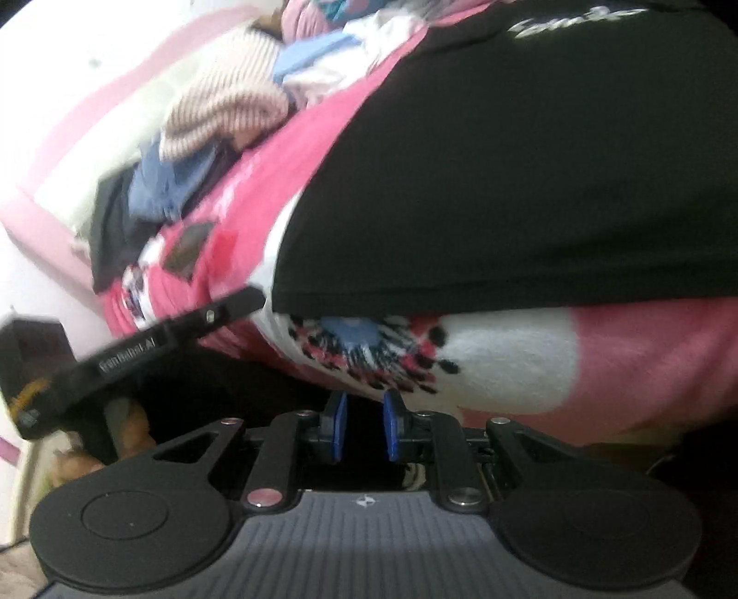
In the comparison between pixel 233,149 and pixel 600,206, the closer to the camera is pixel 600,206.
Depth-wise, of pixel 238,208 and pixel 244,119, the nearer is pixel 238,208.
Seen from the camera, pixel 478,195 lies at a depth of 14.3 cm.
